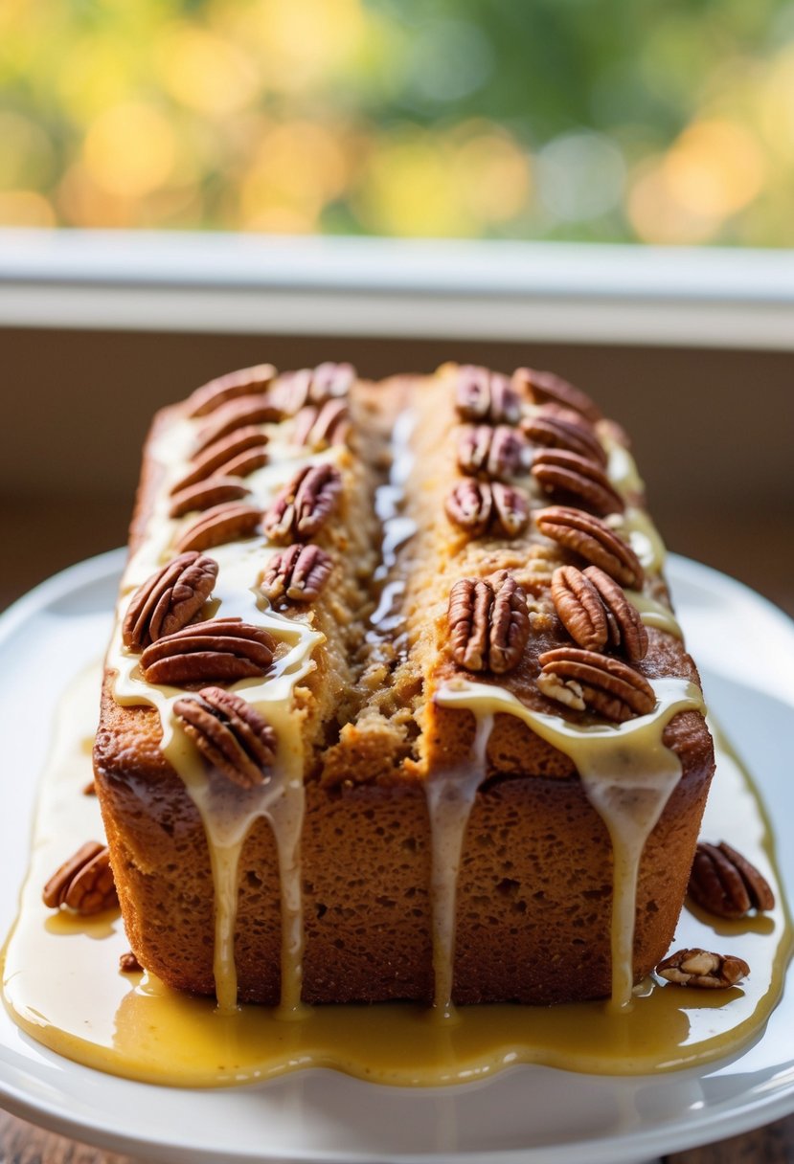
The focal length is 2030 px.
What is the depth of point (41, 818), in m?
0.460
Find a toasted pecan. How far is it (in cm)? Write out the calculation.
Position in the image: (209, 653)
Endpoints: (141, 663), (274, 644)
Span in pixels = √((274 − 141)² + (663 − 644)²) = 134 px
Real span ≈ 2.7 cm
Depth = focal length × real span / span in pixels = 2030 × 2.7 / 134 = 40.9 cm
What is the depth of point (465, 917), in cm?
40.6
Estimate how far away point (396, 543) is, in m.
0.486
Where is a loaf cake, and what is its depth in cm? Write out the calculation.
Position in the image: (397, 695)
Endpoints: (341, 365), (448, 1007)
Span in pixels = √((448 − 341)² + (1007 − 365)²) = 651 px
Real span ≈ 13.1 cm
Depth = focal length × real span / span in pixels = 2030 × 13.1 / 651 = 40.8 cm
